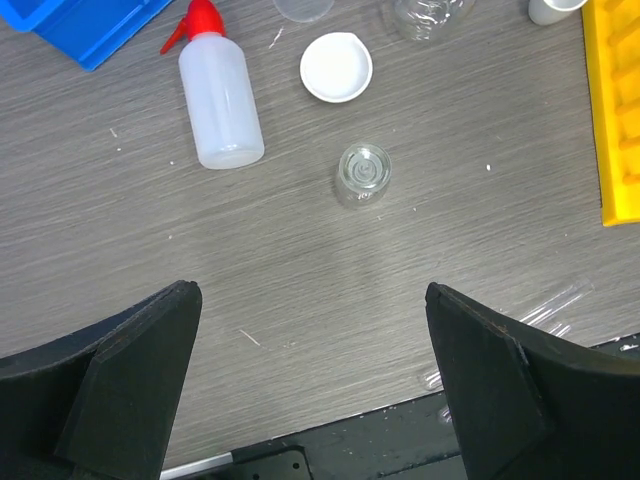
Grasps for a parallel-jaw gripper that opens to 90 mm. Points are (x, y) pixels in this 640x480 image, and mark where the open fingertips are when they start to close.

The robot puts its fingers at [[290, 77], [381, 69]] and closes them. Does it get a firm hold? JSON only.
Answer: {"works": true}

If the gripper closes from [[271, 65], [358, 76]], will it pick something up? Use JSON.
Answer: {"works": false, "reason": "finger_hits_object"}

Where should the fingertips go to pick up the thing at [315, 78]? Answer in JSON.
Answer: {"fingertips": [[292, 77], [380, 74]]}

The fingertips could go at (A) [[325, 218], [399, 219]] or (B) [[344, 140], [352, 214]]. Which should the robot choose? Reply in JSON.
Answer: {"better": "B", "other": "misses"}

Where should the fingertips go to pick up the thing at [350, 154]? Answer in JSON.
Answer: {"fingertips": [[325, 176], [399, 175]]}

